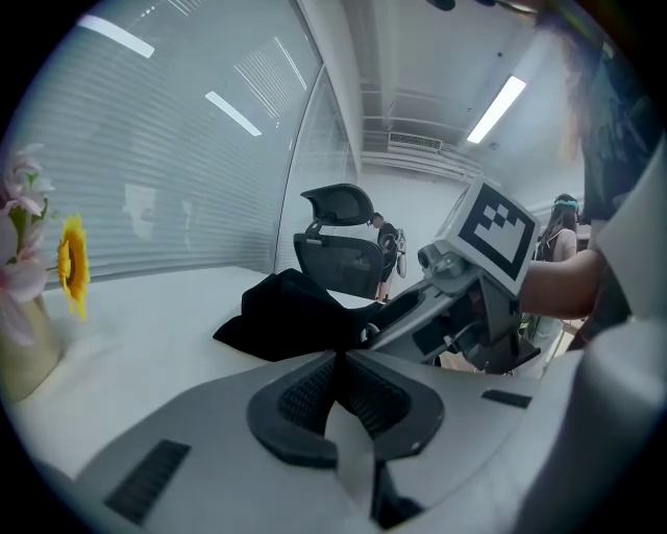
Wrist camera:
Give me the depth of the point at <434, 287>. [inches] Maybe 4.9 in.
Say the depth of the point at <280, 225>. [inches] That's 33.5 in.
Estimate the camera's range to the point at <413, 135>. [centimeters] 199.9 cm, roughly.
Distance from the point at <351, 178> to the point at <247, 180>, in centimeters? About 220.2 cm.
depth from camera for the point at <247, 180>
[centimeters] It's about 56.0 cm away.
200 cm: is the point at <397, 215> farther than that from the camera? Yes
